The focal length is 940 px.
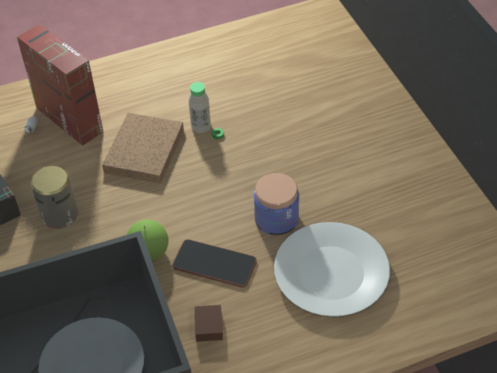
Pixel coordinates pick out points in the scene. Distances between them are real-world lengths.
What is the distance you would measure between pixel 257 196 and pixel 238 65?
1.576 feet

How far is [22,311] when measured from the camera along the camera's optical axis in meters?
1.73

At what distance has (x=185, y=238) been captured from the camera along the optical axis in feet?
6.01

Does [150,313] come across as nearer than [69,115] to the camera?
Yes

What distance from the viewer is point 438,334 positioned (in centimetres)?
167.7

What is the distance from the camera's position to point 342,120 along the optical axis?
6.669 ft

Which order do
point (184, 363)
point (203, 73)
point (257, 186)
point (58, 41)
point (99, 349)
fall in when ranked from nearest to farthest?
1. point (184, 363)
2. point (99, 349)
3. point (257, 186)
4. point (58, 41)
5. point (203, 73)

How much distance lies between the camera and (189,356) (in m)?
1.66

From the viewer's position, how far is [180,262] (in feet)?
5.86

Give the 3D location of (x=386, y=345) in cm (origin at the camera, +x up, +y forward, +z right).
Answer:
(-28.1, 166.6, 24.4)

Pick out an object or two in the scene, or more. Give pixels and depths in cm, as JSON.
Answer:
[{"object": "box", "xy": [143, 148], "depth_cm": 195.9}, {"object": "phone", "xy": [214, 263], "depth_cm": 178.3}]

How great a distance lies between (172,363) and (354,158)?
0.60 metres

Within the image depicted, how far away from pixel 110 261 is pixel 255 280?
272 millimetres

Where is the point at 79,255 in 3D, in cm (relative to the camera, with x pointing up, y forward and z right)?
(-12.2, 167.0, -29.9)

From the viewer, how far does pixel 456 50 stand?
1.81 m

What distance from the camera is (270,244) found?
5.967ft

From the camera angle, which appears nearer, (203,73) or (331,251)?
(331,251)

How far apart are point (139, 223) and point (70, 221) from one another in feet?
0.55
